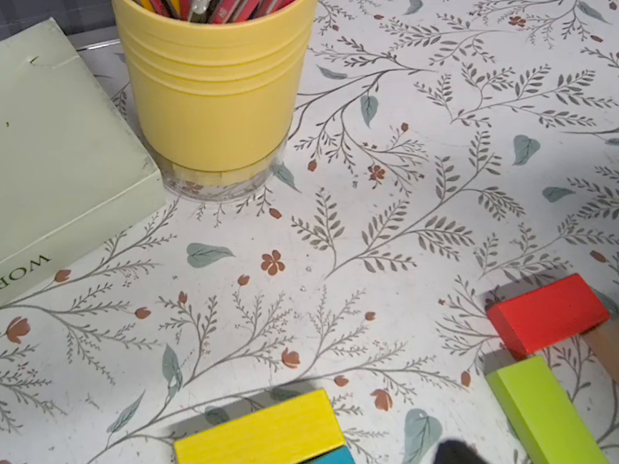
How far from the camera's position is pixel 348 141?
1.290ft

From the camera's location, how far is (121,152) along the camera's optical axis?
0.305m

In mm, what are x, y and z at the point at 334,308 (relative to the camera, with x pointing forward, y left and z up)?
(329, -12, -45)

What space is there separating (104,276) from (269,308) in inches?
4.41

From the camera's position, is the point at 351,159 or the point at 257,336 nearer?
the point at 257,336

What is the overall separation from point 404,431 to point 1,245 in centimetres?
25.8

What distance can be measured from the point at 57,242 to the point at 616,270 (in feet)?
1.210

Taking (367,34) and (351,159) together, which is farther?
(367,34)

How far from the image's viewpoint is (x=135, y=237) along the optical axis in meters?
0.324

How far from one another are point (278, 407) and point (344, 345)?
60mm

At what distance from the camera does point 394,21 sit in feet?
1.529

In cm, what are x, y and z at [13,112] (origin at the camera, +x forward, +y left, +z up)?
(30.4, 21.2, 8.0)

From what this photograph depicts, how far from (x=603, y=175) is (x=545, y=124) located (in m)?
0.052

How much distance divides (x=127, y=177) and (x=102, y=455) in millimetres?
156

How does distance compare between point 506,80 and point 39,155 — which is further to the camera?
point 506,80

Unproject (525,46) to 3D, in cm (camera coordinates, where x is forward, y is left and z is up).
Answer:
(47.1, -18.4, 15.6)

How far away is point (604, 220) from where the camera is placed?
396mm

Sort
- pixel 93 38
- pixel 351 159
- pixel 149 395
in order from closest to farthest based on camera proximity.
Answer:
pixel 149 395, pixel 351 159, pixel 93 38

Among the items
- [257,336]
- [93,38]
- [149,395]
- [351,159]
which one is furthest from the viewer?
[93,38]

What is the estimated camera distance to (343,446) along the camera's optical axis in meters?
0.280

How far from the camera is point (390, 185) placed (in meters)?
0.380

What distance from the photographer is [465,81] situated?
441 millimetres

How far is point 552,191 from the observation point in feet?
1.314
